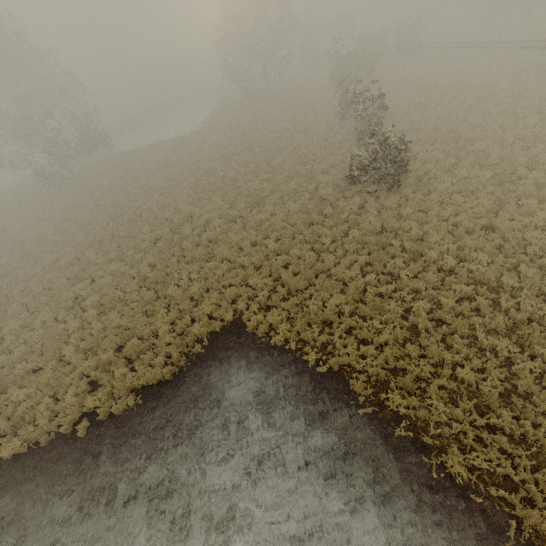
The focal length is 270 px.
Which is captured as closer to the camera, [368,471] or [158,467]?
[368,471]

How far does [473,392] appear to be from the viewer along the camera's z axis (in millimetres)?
7227

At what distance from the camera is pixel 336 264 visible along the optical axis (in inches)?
474

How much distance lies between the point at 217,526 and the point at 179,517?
1.12 meters

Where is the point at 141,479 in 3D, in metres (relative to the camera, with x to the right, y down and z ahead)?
(-3.85, 6.04, 7.98)

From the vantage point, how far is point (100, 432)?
9305mm

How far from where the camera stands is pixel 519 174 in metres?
12.7

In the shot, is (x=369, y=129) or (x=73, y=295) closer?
(x=73, y=295)

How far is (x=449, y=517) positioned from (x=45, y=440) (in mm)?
12254

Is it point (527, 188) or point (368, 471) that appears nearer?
point (368, 471)

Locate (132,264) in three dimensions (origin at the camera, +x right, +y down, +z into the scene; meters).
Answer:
(-8.41, -0.54, 16.36)

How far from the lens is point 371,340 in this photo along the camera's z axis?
9047 millimetres

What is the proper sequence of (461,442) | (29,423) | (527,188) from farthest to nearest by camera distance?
1. (527,188)
2. (29,423)
3. (461,442)

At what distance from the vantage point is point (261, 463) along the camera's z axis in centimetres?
751

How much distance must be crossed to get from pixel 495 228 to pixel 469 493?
951 centimetres

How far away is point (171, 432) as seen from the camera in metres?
8.72

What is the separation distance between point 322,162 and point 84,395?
1800cm

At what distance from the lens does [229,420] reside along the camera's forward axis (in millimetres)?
8547

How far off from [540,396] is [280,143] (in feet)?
75.3

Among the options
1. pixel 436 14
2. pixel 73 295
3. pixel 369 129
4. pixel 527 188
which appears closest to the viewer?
pixel 527 188
